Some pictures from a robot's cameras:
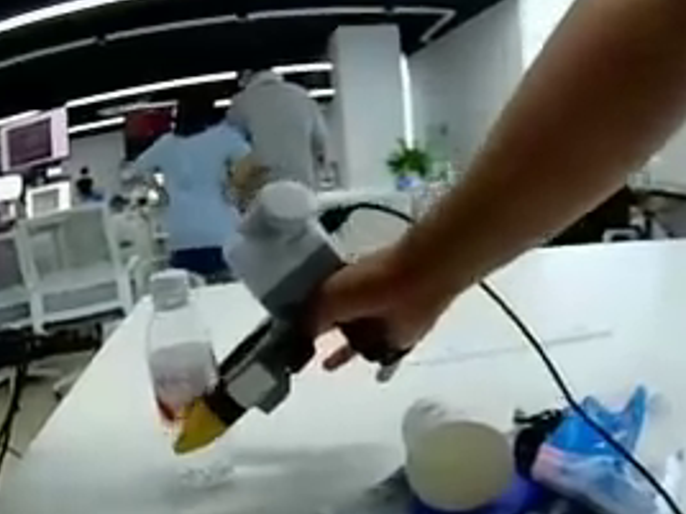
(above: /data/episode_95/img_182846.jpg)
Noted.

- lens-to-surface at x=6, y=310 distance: 2.3 metres
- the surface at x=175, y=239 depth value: 2.7 metres
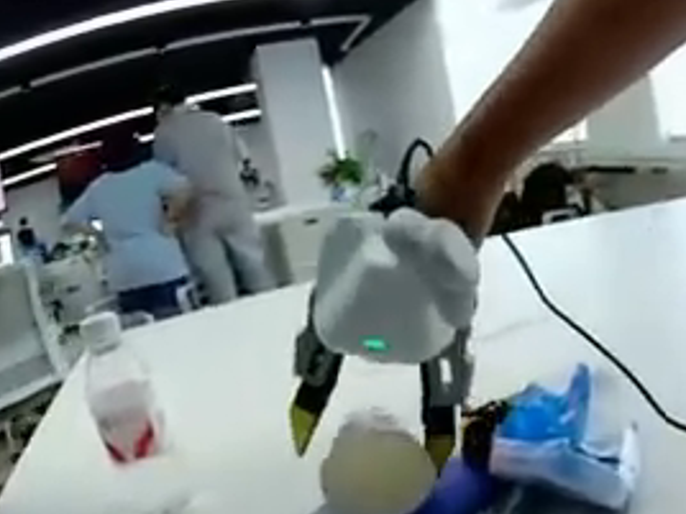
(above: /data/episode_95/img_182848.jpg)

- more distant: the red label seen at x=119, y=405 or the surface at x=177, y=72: the surface at x=177, y=72
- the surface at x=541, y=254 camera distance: 1.1 metres
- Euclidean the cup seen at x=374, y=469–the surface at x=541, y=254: 0.8 metres
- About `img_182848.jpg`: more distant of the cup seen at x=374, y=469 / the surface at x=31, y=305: the surface at x=31, y=305
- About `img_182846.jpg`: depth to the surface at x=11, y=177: 3.2 metres
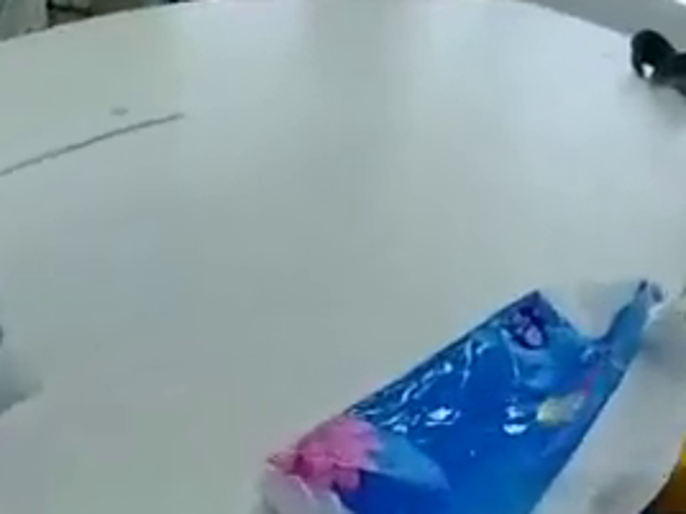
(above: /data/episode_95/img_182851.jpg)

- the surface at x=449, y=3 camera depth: 1.1 metres
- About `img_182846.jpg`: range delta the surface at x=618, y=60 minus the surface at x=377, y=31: -5.7 metres
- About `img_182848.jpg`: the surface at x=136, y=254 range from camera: 2.6 metres
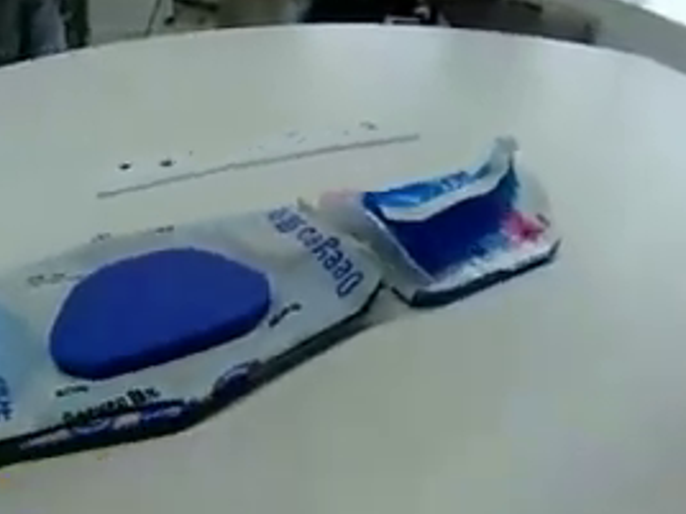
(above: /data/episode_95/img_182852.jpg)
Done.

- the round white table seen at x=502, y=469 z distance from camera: 0.2 metres
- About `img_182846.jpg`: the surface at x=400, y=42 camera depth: 6.0 metres
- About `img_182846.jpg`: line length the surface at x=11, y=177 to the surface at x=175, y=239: 1.6 metres
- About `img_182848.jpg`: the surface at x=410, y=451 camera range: 0.3 metres
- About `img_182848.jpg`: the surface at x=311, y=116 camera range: 6.1 metres
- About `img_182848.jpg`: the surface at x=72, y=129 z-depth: 5.7 metres
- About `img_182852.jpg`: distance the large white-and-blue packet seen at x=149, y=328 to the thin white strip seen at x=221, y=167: 0.2 metres
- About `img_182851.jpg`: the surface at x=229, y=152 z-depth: 0.3 metres
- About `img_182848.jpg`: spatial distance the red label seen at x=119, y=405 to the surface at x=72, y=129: 6.3 metres
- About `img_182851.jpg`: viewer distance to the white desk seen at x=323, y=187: 0.3 metres
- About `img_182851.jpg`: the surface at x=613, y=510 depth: 0.1 metres
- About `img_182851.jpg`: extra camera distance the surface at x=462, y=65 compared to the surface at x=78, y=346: 0.4 metres
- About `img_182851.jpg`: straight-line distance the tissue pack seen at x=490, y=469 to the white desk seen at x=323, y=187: 0.2 metres
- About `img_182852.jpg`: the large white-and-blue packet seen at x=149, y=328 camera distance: 0.2 metres
